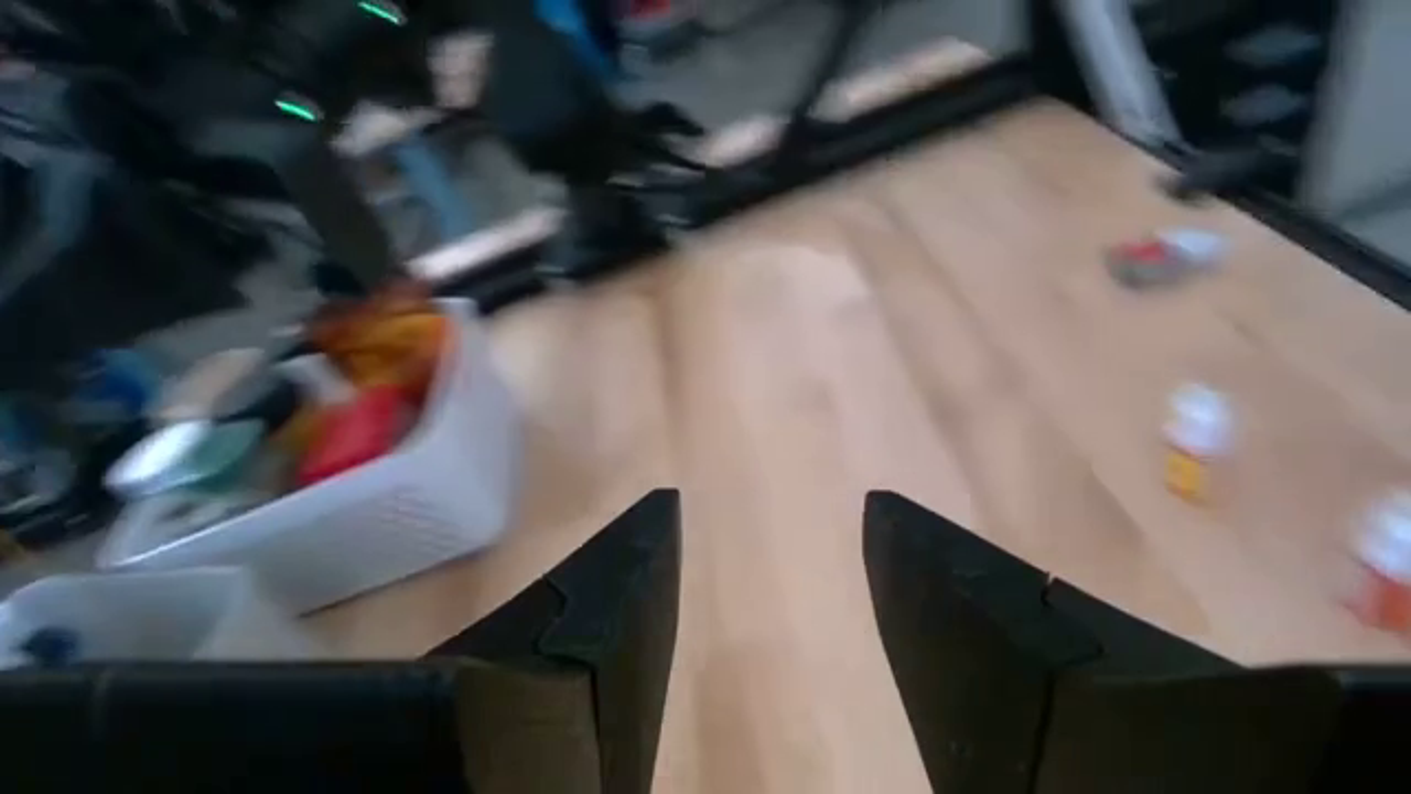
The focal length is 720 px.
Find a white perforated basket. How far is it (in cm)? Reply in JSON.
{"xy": [408, 510], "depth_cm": 36.3}
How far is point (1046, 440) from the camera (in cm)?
32.2
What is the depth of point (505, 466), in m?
0.423
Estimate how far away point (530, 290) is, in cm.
60.6
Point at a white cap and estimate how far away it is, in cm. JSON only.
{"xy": [1202, 420], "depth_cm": 25.8}
